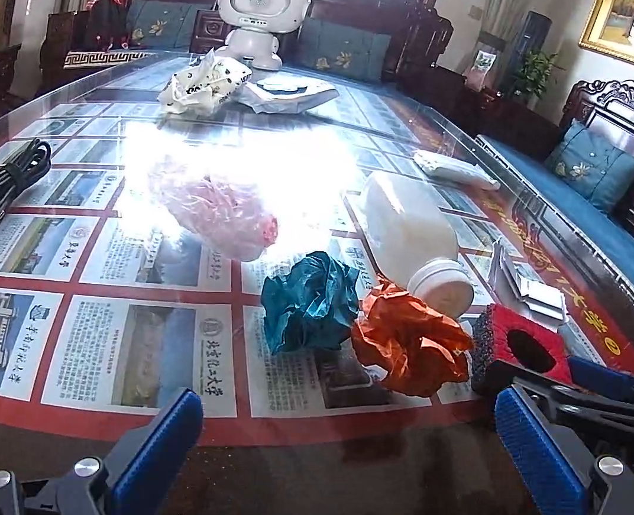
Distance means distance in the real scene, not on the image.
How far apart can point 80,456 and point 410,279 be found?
20.3 centimetres

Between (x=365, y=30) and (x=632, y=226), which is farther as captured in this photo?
(x=365, y=30)

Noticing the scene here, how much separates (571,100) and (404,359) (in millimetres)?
2178

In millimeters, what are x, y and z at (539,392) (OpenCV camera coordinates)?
(100, 60, 134)

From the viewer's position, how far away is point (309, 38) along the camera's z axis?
178.2cm

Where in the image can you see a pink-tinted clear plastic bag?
[218,213]

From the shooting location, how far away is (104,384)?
0.463 ft

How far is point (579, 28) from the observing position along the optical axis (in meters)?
1.479

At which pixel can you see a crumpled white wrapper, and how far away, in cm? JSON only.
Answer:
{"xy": [203, 86], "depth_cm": 45.2}

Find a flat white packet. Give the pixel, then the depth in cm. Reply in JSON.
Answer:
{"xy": [289, 94], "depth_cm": 54.6}

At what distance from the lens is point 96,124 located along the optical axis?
0.383 m

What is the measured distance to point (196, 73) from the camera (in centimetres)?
45.8

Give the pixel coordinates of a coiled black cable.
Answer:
(5,186)

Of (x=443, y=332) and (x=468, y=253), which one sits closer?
(x=443, y=332)

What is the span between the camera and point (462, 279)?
0.660ft

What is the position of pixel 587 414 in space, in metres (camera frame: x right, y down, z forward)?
(0.102, 0.058, 0.100)

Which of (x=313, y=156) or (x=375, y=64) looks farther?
(x=375, y=64)

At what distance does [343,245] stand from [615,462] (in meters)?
0.243

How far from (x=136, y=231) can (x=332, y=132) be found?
0.380 m

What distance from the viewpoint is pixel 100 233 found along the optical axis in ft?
0.734

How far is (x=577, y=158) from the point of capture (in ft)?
4.414
